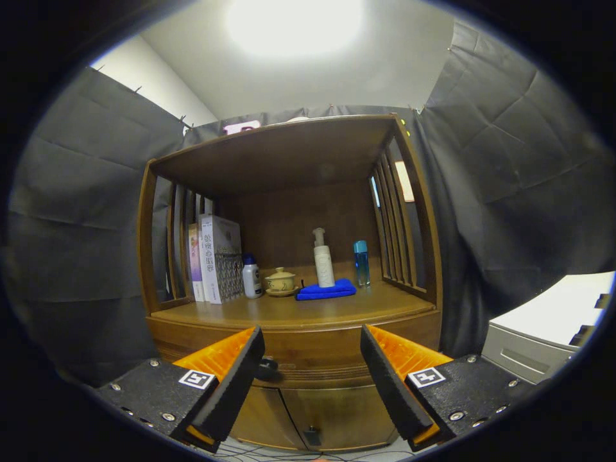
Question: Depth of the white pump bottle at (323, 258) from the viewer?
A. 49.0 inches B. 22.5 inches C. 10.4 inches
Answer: B. 22.5 inches

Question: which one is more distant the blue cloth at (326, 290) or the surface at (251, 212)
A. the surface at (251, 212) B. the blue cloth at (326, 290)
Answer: A. the surface at (251, 212)

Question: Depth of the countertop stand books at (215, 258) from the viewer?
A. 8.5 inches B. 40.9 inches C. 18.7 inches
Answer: C. 18.7 inches

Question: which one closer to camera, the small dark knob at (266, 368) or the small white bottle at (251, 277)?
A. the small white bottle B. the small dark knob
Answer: B. the small dark knob

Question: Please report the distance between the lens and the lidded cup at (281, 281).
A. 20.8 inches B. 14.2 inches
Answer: A. 20.8 inches

